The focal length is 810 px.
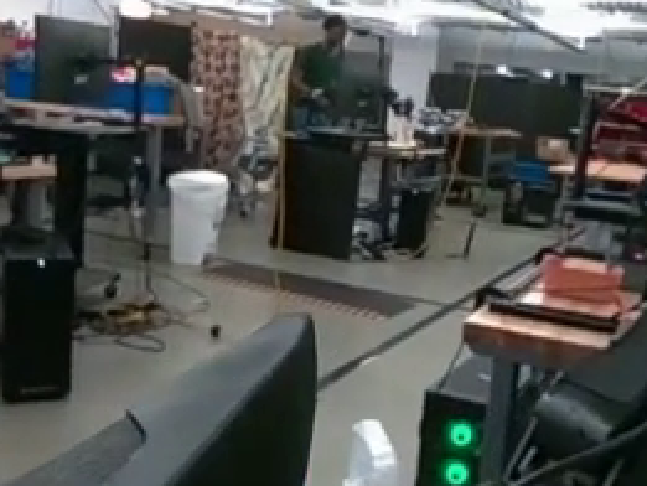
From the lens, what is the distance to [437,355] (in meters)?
4.238

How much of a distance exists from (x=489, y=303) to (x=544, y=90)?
4.429 metres

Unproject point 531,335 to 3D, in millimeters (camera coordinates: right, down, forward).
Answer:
(458, 203, 1716)

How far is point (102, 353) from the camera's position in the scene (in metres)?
3.959

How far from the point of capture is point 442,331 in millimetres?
4634

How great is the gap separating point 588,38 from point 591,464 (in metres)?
5.660

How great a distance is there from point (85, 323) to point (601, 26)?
12.959ft

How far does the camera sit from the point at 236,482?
0.246ft

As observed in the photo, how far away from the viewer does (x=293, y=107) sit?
6.117 metres

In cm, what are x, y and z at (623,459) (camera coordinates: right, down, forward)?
(17.2, 12.5, 44.4)

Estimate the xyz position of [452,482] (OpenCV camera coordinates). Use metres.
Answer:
(0.368, 0.671, 2.246)

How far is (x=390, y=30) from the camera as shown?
6096mm

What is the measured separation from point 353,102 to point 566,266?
4.197 m

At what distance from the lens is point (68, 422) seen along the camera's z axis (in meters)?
3.236

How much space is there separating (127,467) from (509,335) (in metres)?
1.736

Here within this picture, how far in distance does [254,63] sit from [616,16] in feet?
8.795

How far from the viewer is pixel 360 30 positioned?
6059mm

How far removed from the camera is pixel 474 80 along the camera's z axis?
599.4 centimetres
